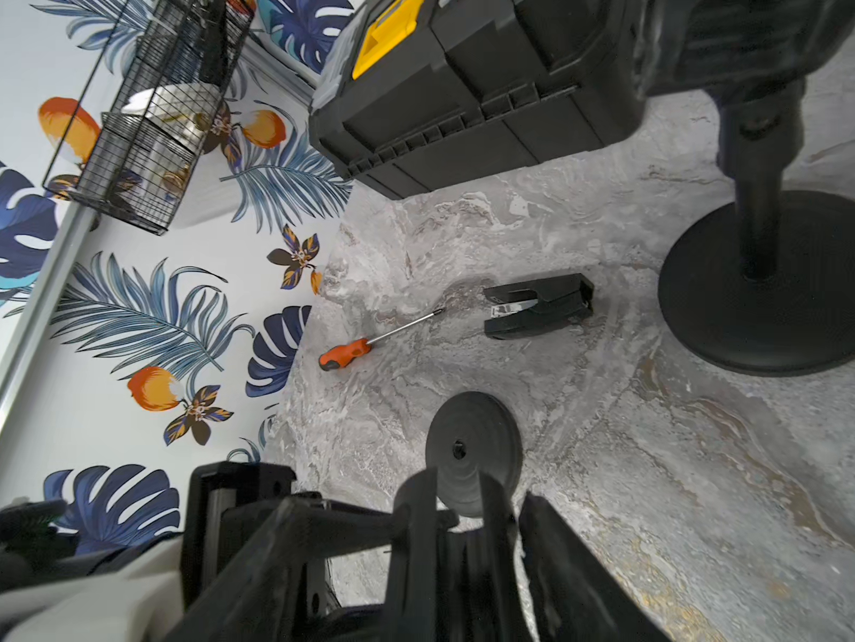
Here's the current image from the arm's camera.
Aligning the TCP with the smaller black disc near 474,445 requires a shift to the right.
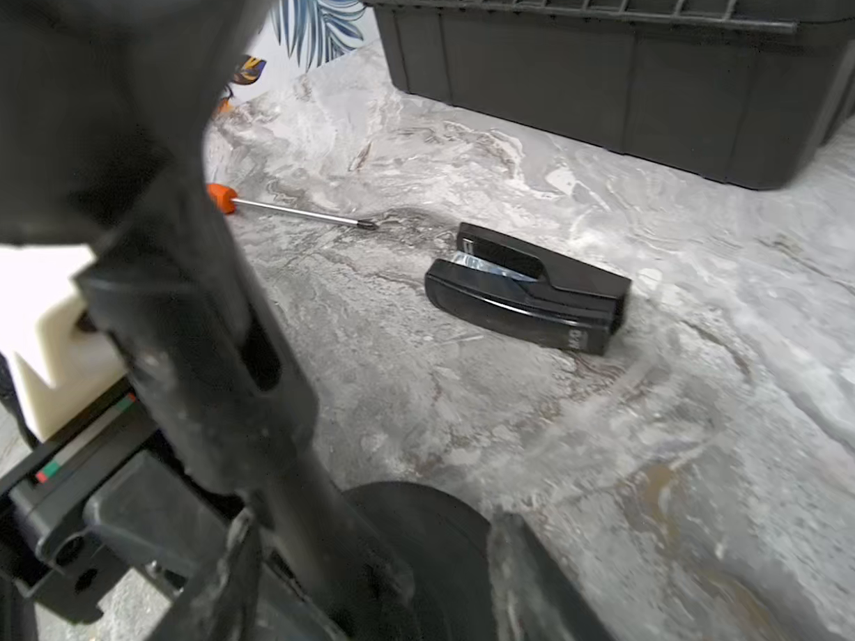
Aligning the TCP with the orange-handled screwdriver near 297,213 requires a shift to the left.
